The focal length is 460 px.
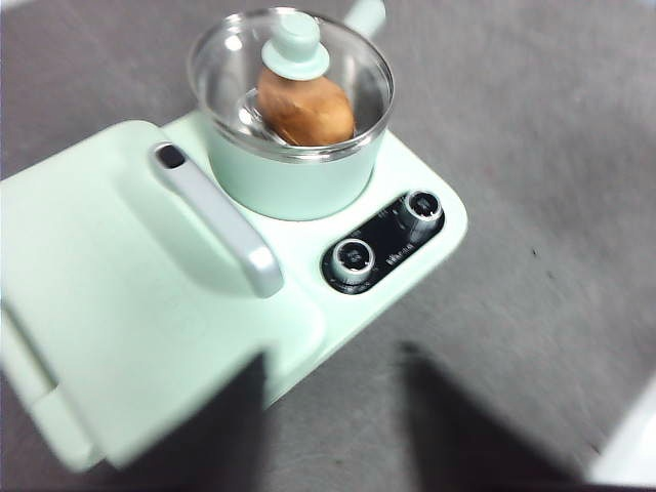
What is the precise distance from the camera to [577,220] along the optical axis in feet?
1.683

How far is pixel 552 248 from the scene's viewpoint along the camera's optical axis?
49.2cm

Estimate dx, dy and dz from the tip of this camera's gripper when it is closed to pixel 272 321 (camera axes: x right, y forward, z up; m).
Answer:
(-0.046, 0.208, -0.024)

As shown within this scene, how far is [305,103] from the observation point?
14.29 inches

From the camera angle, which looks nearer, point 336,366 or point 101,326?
point 101,326

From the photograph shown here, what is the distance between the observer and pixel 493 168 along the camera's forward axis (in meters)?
0.533

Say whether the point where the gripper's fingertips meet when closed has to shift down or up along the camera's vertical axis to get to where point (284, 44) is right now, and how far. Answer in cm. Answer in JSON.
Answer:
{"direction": "up", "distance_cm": 17.3}

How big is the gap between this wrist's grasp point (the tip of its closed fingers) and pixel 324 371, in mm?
289

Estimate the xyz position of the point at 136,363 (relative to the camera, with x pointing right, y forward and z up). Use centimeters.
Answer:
(-12.9, 30.5, -7.6)

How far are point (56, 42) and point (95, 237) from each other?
33.1 cm

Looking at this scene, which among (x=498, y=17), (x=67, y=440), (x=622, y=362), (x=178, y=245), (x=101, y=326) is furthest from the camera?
(x=498, y=17)

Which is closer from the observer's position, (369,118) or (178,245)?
(178,245)

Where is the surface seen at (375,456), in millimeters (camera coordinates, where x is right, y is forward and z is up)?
(32, 375, -169)

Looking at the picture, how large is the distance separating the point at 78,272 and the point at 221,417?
29.1cm

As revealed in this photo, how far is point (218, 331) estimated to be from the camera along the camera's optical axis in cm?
32.2

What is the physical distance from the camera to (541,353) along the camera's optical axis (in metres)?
0.435

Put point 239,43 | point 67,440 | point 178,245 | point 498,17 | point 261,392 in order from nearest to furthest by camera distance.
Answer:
point 261,392 → point 67,440 → point 178,245 → point 239,43 → point 498,17

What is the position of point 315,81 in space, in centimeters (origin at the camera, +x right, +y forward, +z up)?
(-1.6, 36.1, 12.8)

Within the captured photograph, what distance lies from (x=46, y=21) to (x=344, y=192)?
0.442 m

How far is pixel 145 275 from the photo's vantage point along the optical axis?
33.3cm

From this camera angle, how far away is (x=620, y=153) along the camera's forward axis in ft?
1.863

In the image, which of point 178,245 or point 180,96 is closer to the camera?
point 178,245

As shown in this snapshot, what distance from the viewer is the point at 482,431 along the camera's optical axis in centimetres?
8.0

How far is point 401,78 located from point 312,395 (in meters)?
0.397

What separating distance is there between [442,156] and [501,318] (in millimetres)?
195

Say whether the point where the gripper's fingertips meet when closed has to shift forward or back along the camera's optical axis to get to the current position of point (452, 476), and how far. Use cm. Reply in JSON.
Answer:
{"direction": "back", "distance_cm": 4.7}

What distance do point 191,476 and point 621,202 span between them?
584 millimetres
